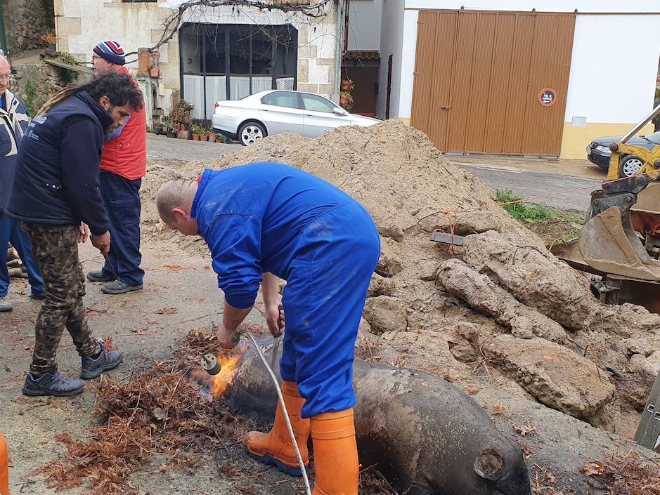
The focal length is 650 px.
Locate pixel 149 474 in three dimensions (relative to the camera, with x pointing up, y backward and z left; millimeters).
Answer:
(-1064, -3007, 847)

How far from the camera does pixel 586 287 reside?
21.7 feet

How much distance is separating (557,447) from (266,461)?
5.17 ft

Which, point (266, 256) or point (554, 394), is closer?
point (266, 256)

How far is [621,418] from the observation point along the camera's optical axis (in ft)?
17.7

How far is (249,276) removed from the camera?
268 centimetres

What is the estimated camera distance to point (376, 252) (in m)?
2.76

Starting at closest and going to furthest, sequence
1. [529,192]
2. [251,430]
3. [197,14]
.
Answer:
[251,430] < [529,192] < [197,14]

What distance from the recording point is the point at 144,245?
7.73 m

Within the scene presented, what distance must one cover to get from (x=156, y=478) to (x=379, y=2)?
2440 centimetres

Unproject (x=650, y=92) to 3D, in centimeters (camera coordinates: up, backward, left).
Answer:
(416, -1809, -857)

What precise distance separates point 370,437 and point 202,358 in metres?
1.05

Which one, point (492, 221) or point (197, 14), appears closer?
point (492, 221)

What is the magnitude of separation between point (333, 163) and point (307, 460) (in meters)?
5.20

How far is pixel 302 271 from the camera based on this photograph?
262cm

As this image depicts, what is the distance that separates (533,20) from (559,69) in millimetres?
1489

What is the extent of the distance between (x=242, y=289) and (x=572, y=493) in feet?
6.17

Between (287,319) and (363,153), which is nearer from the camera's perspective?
(287,319)

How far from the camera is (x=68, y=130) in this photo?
3.46 m

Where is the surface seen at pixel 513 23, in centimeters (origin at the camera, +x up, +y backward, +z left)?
(603, -1799, -492)

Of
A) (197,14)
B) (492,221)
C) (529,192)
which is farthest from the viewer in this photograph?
(197,14)

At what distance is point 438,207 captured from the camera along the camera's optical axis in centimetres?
743

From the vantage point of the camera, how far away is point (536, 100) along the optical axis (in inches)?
727
